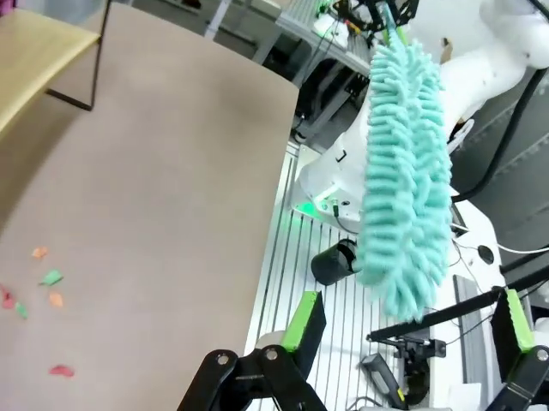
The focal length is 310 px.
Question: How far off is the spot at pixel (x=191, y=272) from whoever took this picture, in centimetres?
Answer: 39

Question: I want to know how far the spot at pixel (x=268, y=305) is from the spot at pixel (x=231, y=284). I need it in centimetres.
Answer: 11

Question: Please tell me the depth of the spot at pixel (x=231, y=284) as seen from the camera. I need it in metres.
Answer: 0.42

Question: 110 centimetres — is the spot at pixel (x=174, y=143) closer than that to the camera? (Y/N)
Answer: Y

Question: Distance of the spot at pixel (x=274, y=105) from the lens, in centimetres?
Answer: 62

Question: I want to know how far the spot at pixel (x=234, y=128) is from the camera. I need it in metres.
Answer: 0.52

